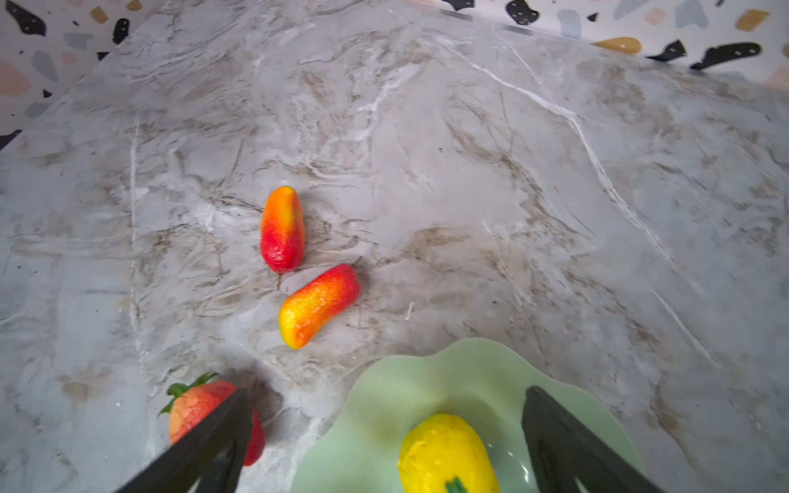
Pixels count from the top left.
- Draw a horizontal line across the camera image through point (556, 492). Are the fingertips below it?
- no
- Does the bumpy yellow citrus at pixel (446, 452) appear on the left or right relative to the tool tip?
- right
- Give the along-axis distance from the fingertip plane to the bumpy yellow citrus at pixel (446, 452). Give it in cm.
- 3.4 cm
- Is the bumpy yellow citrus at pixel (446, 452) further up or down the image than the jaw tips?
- down
